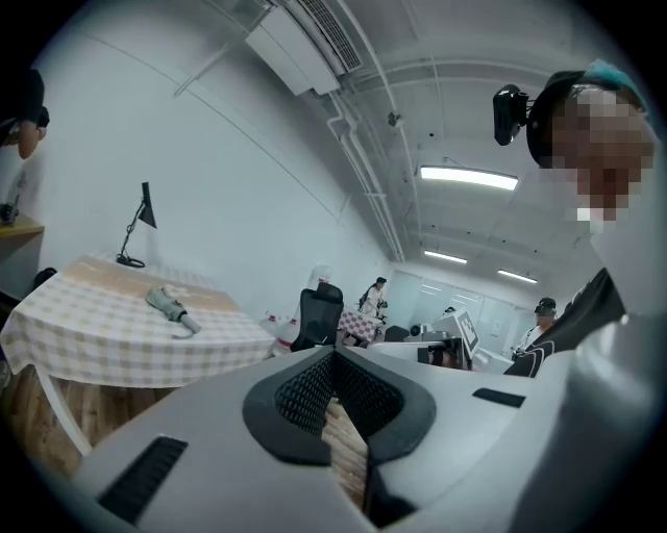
Operator: What distance is pixel (338, 199) from the camera at?
Options: 2.21 metres | 4.53 metres | 9.27 metres | 18.99 metres
Robot: 2.21 metres
Operator: Give an estimate of the distance between pixel (285, 310) and pixel (290, 223).
Options: 2.41 metres | 1.10 metres | 11.48 metres | 5.26 metres
Robot: 1.10 metres
Operator: Could you check if pixel (312, 235) is closer to the camera than 0.9 metres?
Options: Yes | No
Robot: No
Operator: Pixel (449, 217) from pixel (397, 165), distance?
Options: 1.00 metres | 1.54 metres
Robot: 1.54 metres
